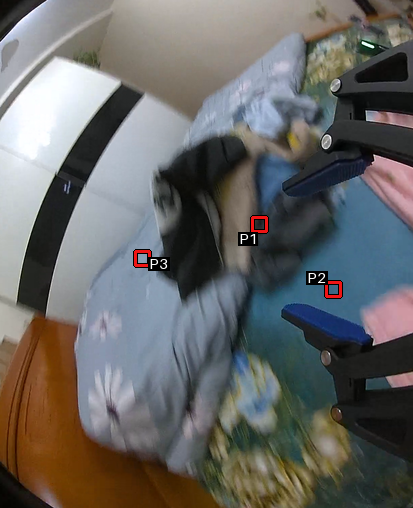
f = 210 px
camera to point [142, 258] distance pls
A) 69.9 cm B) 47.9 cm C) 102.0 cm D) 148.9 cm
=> C
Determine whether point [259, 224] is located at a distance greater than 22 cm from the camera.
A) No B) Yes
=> B
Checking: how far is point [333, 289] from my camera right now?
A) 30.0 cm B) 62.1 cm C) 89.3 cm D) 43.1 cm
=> A
